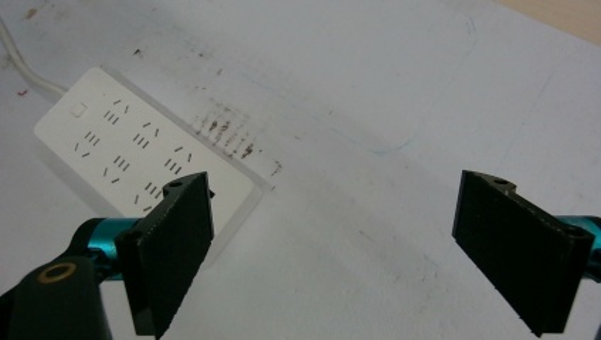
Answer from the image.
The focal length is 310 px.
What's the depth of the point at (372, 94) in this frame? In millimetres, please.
approx. 288 mm
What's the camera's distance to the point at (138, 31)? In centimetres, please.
approx. 34.6 cm
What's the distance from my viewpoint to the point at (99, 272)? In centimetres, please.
approx. 6.9 cm
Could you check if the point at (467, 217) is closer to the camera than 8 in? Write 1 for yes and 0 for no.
1
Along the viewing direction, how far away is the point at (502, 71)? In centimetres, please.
approx. 27.9 cm
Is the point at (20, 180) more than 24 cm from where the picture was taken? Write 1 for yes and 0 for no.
1
